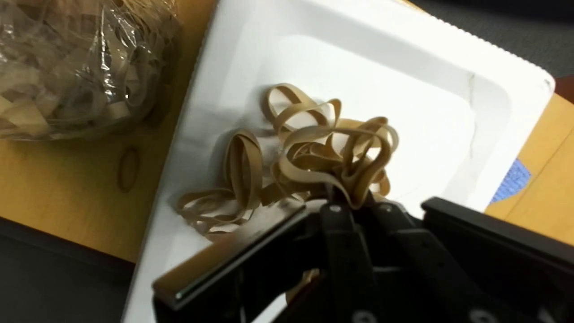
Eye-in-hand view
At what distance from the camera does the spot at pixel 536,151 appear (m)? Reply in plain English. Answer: About 0.449 m from the camera.
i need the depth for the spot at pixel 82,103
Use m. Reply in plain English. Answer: It's 0.252 m away.
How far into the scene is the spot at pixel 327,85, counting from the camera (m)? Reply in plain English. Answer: Roughly 0.248 m.
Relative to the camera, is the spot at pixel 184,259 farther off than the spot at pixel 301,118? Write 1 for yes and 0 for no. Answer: 1
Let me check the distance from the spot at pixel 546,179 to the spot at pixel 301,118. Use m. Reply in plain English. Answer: approx 0.423 m
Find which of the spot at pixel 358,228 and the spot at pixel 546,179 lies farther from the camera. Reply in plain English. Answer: It would be the spot at pixel 546,179.
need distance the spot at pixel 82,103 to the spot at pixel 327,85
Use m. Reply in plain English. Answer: I'd say 0.187 m.
